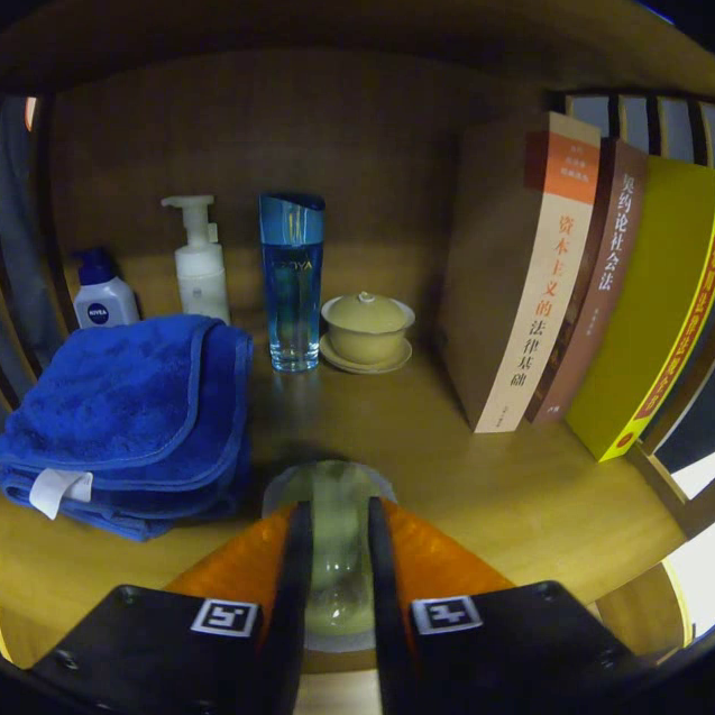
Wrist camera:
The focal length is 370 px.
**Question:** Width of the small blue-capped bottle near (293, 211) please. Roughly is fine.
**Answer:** 48 millimeters, roughly.

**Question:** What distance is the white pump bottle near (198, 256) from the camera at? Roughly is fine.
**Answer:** Depth: 292 millimeters.

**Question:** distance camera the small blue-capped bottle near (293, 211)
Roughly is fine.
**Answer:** It's roughly 253 millimeters from the lens.

